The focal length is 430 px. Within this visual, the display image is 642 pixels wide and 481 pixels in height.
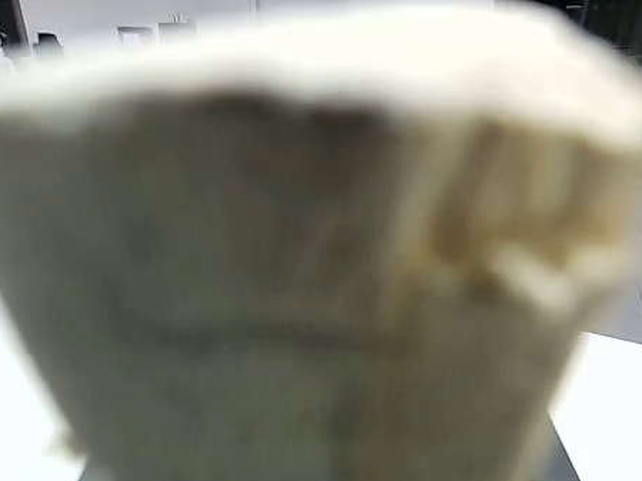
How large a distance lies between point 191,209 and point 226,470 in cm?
3.2

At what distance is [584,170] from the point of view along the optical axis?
1.75 inches

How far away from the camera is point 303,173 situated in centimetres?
4.2

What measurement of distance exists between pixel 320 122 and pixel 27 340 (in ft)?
0.133

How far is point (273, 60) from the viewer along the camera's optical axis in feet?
0.137

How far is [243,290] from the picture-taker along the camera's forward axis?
0.046 meters

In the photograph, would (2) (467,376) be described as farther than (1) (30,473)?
No

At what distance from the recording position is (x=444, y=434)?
5.0cm

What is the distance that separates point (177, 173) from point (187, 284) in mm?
12

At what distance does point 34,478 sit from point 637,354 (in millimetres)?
430

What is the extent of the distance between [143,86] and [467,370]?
4.4 cm

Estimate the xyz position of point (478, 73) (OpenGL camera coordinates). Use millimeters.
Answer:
(16, 17, -43)

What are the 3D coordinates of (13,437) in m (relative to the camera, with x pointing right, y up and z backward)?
(-0.193, -0.124, -0.279)

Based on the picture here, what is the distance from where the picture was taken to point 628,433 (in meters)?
0.275

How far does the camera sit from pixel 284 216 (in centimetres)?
4.3

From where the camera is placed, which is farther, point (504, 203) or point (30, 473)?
point (30, 473)

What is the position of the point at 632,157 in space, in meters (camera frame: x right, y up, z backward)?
(0.033, 0.009, -0.045)

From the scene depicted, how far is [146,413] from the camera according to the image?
5.0cm

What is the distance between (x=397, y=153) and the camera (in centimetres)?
4.1
